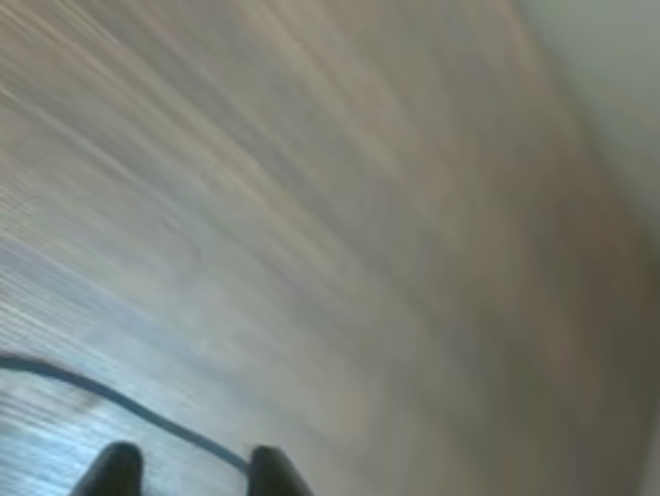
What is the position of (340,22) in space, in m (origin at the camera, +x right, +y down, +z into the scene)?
(0.004, -0.116, 0.442)

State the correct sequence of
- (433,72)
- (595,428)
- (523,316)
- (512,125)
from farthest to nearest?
(595,428) → (523,316) → (512,125) → (433,72)

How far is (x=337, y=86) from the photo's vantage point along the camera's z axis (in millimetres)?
446

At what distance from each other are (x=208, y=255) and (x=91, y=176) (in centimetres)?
7.6

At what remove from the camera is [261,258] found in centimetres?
41.3

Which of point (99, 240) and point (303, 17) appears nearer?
point (99, 240)

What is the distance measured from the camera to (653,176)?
811 mm

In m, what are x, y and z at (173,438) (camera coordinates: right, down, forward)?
(-0.070, 0.084, 0.381)

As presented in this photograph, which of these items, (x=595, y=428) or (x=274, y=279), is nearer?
(x=274, y=279)

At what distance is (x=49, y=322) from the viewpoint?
0.317 m

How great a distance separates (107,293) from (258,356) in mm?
105

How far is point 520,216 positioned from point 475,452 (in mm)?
168

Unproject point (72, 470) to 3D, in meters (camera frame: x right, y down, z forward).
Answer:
(-0.102, 0.088, 0.336)

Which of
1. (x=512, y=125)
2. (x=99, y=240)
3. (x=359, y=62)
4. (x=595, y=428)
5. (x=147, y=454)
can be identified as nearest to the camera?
(x=99, y=240)

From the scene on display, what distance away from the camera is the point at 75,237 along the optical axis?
0.323 metres

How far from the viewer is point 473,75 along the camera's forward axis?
0.563 meters

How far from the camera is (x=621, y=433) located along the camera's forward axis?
0.868m

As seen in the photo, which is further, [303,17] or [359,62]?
[359,62]

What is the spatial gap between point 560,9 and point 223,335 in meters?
0.380

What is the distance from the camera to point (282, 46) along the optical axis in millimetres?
407

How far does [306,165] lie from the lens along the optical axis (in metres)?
0.433

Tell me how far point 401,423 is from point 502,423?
0.140 meters

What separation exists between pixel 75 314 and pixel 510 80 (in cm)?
38.1
